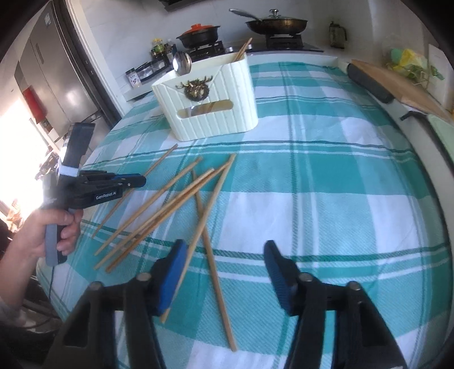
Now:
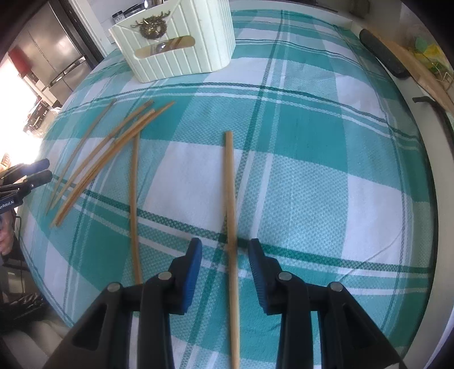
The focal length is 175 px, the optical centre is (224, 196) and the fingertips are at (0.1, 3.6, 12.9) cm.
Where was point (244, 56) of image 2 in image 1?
[267, 115]
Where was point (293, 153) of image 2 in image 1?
[327, 189]
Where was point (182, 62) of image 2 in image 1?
[221, 123]
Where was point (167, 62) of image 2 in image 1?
[208, 123]
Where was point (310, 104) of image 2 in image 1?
[329, 149]
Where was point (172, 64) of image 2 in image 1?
[212, 125]
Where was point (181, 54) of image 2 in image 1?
[220, 116]
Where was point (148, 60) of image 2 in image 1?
[190, 120]
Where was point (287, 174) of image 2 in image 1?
[327, 204]
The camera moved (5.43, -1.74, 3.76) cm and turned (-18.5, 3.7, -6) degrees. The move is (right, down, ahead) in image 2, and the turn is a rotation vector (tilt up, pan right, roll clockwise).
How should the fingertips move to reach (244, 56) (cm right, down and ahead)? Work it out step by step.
Same point in image 1: (267, 115)
Lens distortion: too large to triangulate
Estimated depth ≈ 20.4 cm
Right of the camera ≈ 3.1 cm
Down from the camera ≈ -21.7 cm
From the fingertips = (right, down, depth) - fingertips = (3.1, -21.7, 20.4) - (0.1, 3.6, 12.9) = (3.0, -25.3, 7.5) cm
Between the fingers? no
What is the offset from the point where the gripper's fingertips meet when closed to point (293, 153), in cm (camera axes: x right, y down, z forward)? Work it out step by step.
Same point in image 1: (327, 189)
Lens distortion: too large to triangulate
Estimated depth ≈ 14.2 cm
Right of the camera ≈ 6.1 cm
Down from the camera ≈ -3.8 cm
From the fingertips = (right, down, depth) - fingertips = (6.1, -3.8, 14.2) - (0.1, 3.6, 12.9) = (6.0, -7.4, 1.3) cm
Between the fingers? no
